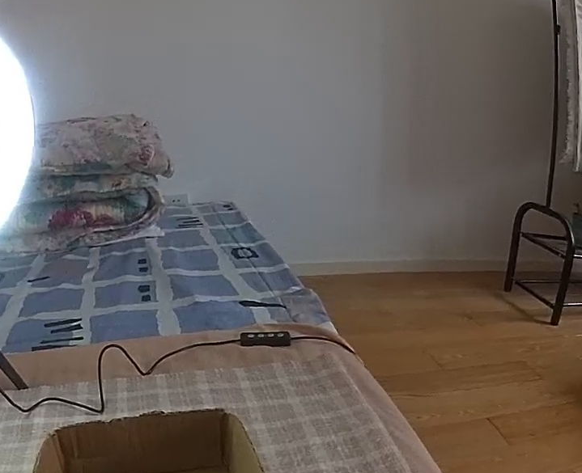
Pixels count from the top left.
Between the point at (275,209) and the wooden floor at (504,377), which is nearer the lens? Answer in a sentence.
It's the wooden floor at (504,377).

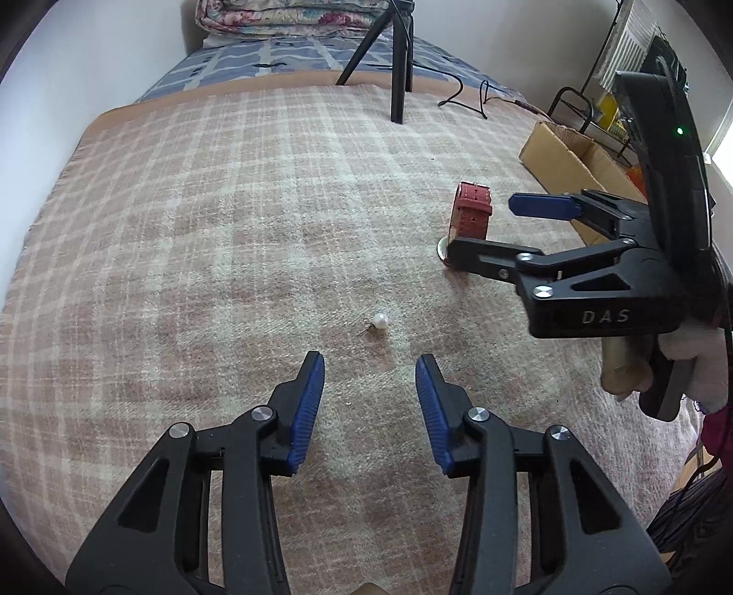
Between the red watch at (472,213) and the checked blanket at (229,229), which is nearer the lens? Answer in a sentence.
It's the red watch.

